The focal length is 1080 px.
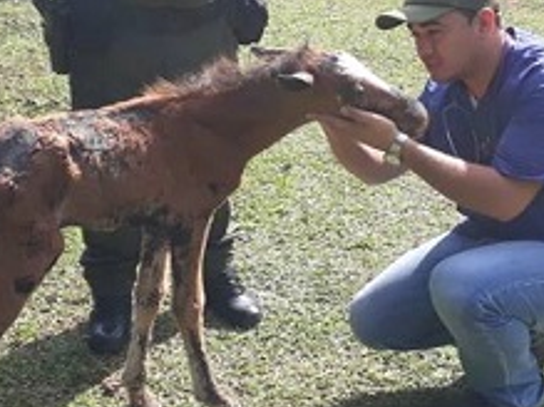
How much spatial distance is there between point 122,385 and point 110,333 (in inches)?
13.3

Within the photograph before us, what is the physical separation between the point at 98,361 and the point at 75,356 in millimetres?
93

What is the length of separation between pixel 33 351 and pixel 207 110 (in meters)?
1.33

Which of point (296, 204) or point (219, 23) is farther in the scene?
point (296, 204)

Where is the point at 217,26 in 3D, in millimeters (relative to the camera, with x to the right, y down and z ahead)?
(-189, -617, 3723)

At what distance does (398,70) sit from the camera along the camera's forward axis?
6.96 m

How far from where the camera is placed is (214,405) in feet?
11.1

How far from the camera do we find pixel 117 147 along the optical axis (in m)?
2.88

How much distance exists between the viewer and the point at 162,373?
3702mm

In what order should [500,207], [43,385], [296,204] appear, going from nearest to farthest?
[500,207]
[43,385]
[296,204]

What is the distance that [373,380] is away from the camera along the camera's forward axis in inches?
144

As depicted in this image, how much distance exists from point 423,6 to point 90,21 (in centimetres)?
118

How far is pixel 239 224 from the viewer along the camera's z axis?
16.2 feet

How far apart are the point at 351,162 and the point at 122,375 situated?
1.03 meters

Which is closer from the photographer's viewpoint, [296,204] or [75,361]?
[75,361]

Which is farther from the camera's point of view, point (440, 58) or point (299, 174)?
point (299, 174)

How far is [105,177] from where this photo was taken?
285 centimetres

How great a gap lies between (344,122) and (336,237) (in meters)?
1.88

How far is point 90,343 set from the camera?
3.85m

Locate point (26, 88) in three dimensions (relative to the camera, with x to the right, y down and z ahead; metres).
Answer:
(-1.53, -0.72, 6.78)

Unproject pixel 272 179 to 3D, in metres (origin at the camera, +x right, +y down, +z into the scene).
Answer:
(0.00, -0.12, 5.37)

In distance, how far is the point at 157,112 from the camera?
3.02 metres

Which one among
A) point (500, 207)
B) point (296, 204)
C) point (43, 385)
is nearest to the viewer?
point (500, 207)
